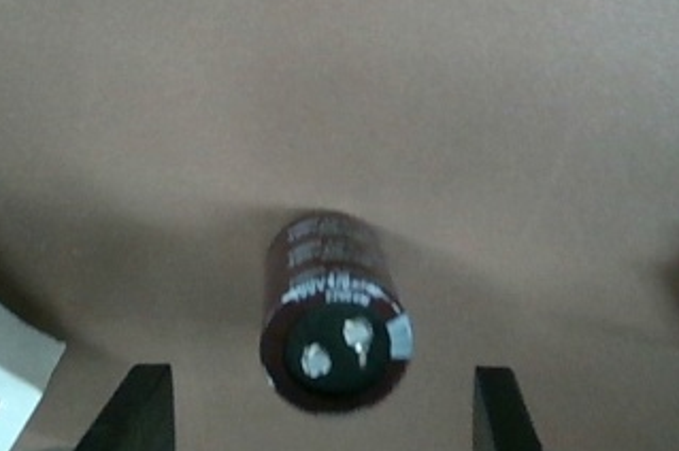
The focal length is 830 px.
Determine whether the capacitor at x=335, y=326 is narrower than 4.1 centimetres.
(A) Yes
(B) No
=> A
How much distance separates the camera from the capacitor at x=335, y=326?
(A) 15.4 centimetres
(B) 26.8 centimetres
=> A
